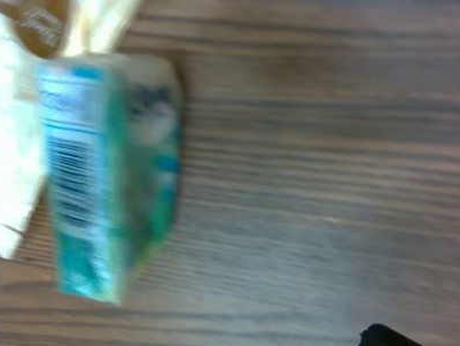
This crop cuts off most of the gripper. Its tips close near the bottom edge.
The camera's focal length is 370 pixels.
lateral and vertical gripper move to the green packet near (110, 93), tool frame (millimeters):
18 to the left, 58 up
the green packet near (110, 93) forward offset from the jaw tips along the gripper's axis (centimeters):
2.4
